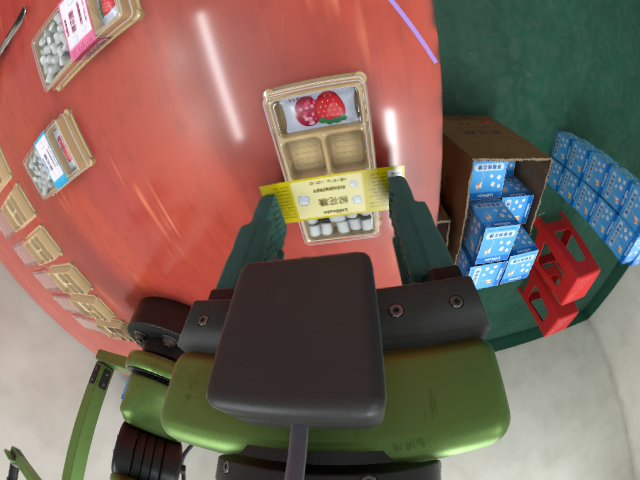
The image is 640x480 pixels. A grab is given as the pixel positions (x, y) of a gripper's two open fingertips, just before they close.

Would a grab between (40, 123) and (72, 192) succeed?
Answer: Yes

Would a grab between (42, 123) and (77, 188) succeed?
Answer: Yes

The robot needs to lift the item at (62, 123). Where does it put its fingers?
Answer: [[41, 126], [73, 188]]

